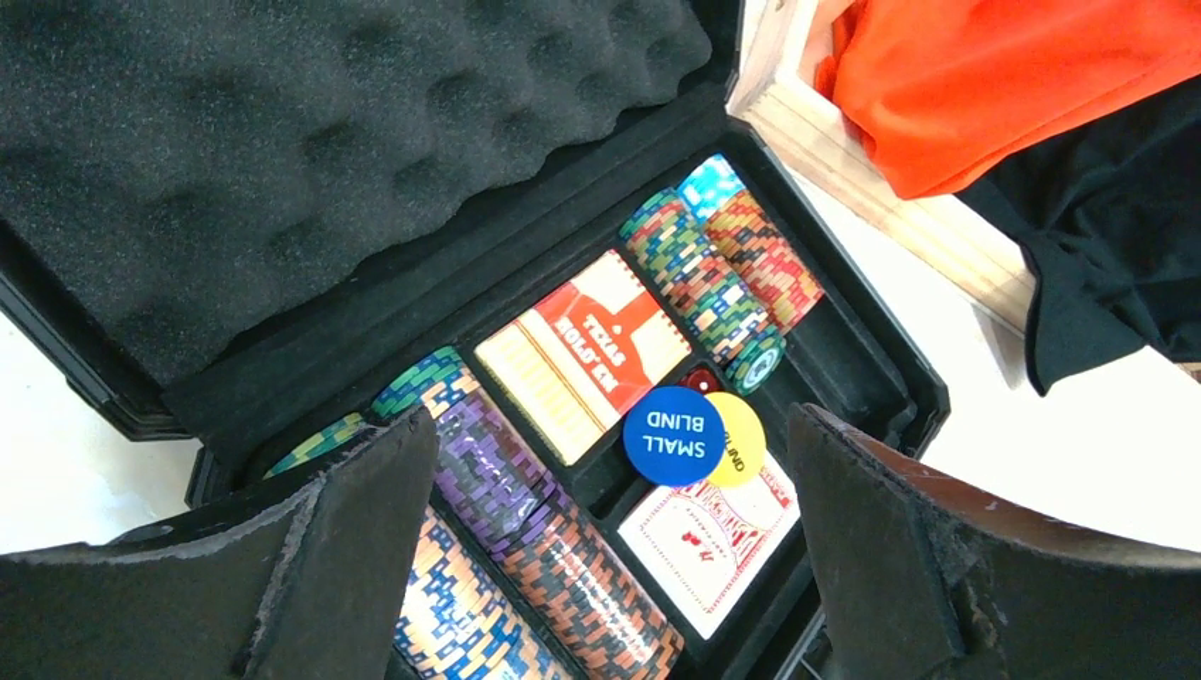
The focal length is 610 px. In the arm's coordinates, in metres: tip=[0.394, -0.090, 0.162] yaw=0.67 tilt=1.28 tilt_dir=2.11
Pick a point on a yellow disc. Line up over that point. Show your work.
Yellow disc: pixel (740, 466)
Going straight down, the gripper lands at: (505, 480)
Gap right in the picture ≈ 0.121 m
Gap up in the picture ≈ 0.018 m
Picture right, in the arm's axes = (cos(yaw), sin(yaw)) = (cos(0.67), sin(0.67)) = (0.784, 0.621)
Picture up, in the arm's axes = (-sin(yaw), cos(yaw)) = (-0.621, 0.784)
Move = gap right × picture right + gap up × picture up = 0.121 × (0.784, 0.621) + 0.018 × (-0.621, 0.784) = (0.084, 0.089) m
Target = tip + move = (0.394, -0.090) + (0.084, 0.089) = (0.478, -0.001) m
Length of the move = √(0.084² + 0.089²) = 0.122 m
Already lined up (within 0.02 m)? 0.122 ≥ 0.02, so no
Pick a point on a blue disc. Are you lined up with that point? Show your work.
Blue disc: pixel (673, 432)
Going straight down, the gripper lands at: (505, 480)
Gap right in the picture ≈ 0.083 m
Gap up in the picture ≈ 0.030 m
Picture right, in the arm's axes = (cos(yaw), sin(yaw)) = (cos(0.67), sin(0.67)) = (0.784, 0.621)
Picture up, in the arm's axes = (-sin(yaw), cos(yaw)) = (-0.621, 0.784)
Move = gap right × picture right + gap up × picture up = 0.083 × (0.784, 0.621) + 0.030 × (-0.621, 0.784) = (0.046, 0.075) m
Target = tip + move = (0.394, -0.090) + (0.046, 0.075) = (0.440, -0.015) m
Length of the move = √(0.046² + 0.075²) = 0.088 m
Lined up (within 0.02 m)? 0.088 ≥ 0.02, so no
